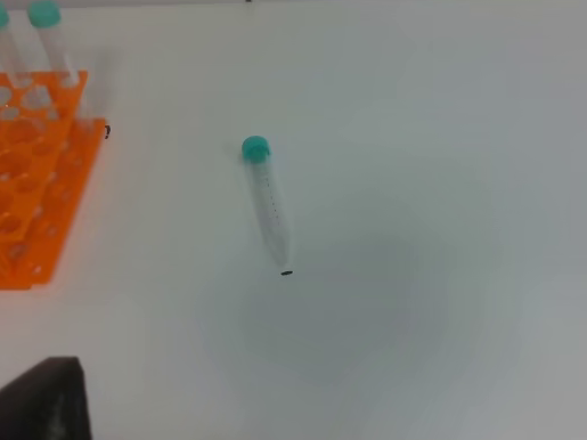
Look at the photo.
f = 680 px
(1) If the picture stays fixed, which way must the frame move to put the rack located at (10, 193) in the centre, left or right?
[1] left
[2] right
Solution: 1
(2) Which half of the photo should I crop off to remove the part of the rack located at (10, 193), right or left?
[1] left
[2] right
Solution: 1
